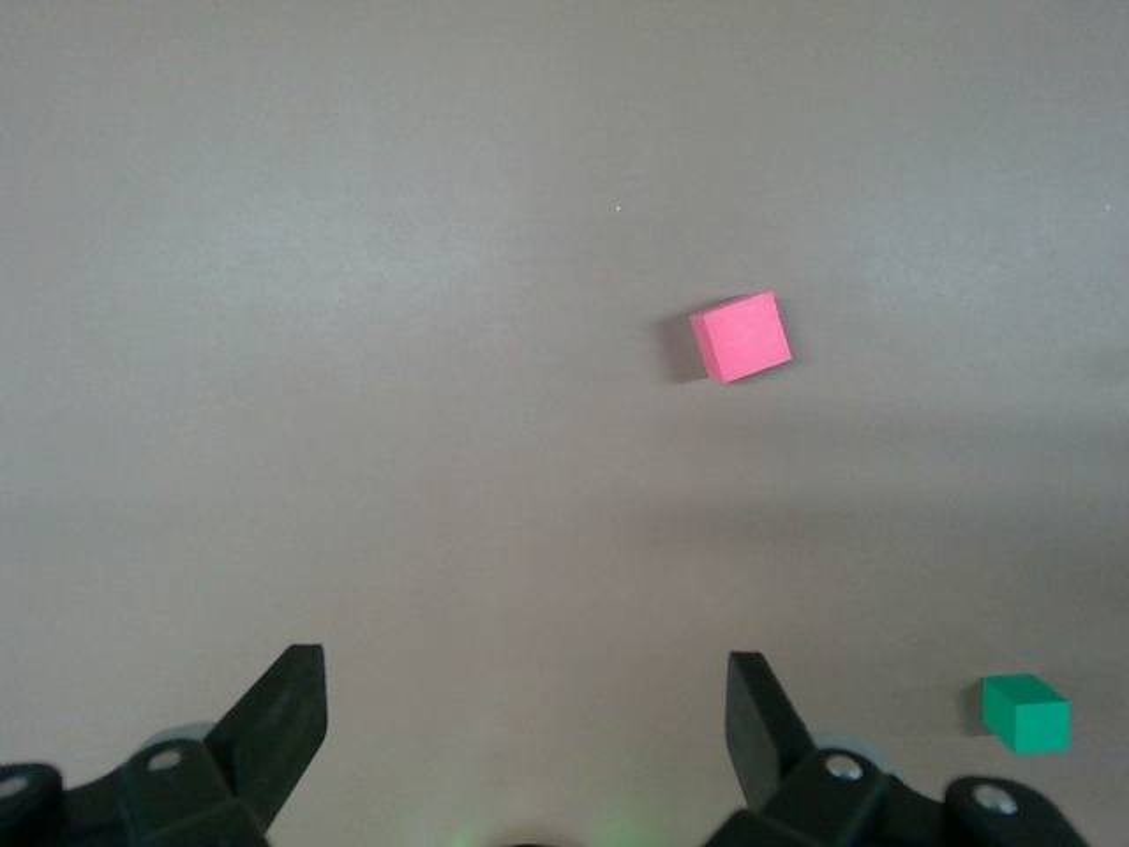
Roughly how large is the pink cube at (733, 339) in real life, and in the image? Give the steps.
Real size: about 6.9 cm
Edges: (700, 351), (781, 324)
Size in the image = sqrt((781 - 700)^2 + (351 - 324)^2) = 85 px
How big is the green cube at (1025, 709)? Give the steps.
Real size: about 7.1 cm
Edges: (1025, 674), (1025, 752)
Size in the image = 752 - 674 = 78 px
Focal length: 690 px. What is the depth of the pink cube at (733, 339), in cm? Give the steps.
Distance from the camera = focal length * real size / size in the image = 690 * 6.9 / 85 = 56.0 cm
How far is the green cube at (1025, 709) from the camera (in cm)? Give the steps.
Distance from the camera = focal length * real size / size in the image = 690 * 7.1 / 78 = 62.8 cm
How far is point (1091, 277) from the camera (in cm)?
61.0
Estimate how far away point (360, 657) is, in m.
0.67
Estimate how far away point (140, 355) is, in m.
0.63
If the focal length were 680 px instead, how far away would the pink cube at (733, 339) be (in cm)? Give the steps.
Distance from the camera = focal length * real size / size in the image = 680 * 6.9 / 85 = 55.2 cm
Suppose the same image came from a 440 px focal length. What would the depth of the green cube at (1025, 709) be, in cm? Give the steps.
Distance from the camera = focal length * real size / size in the image = 440 * 7.1 / 78 = 40.1 cm
